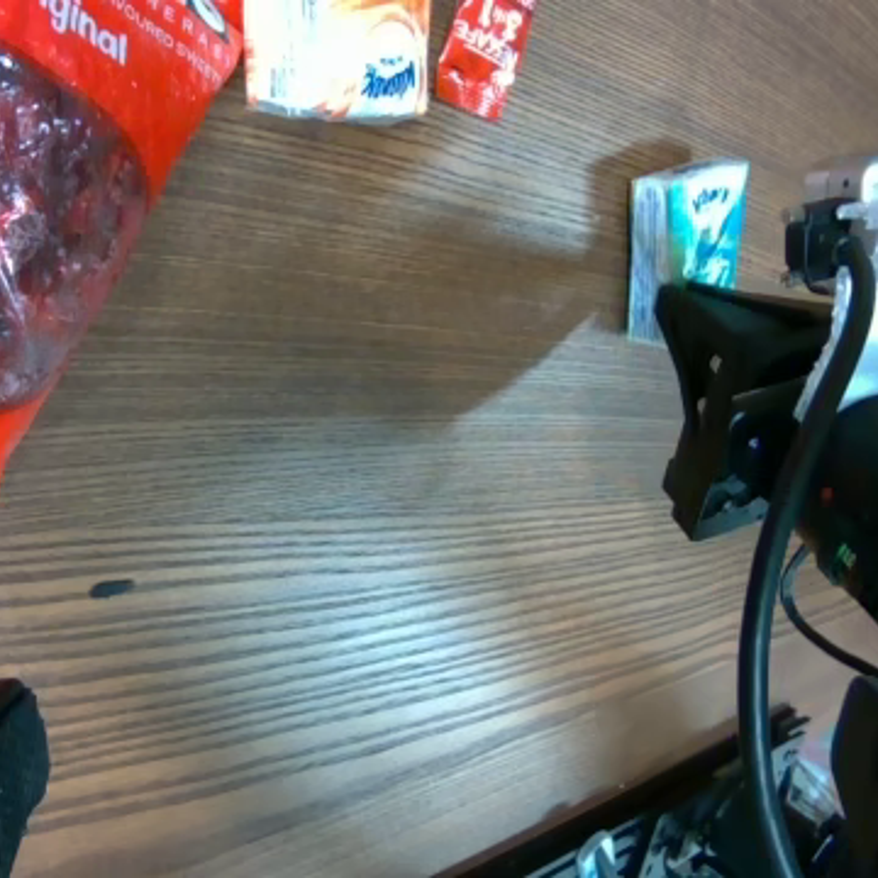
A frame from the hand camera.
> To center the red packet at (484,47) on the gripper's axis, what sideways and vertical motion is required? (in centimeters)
It's 1.5 centimeters right and 7.5 centimeters up.
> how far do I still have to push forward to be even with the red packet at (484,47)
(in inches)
8.6 inches more.
